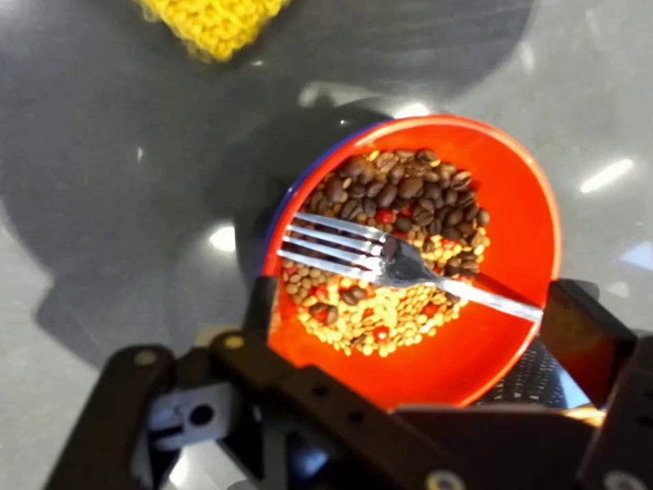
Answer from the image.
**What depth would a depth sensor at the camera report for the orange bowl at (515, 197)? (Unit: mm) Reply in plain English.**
Around 229 mm.

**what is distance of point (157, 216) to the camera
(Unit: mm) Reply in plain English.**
About 227 mm from the camera.

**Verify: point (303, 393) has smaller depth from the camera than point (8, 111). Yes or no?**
Yes.

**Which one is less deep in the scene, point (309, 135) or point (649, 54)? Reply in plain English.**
Point (309, 135) is closer to the camera.

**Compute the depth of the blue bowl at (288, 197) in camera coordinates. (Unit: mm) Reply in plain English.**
About 202 mm from the camera.

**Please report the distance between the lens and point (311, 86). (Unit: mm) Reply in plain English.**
Somewhere near 229 mm.

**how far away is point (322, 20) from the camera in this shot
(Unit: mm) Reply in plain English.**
That's 223 mm.

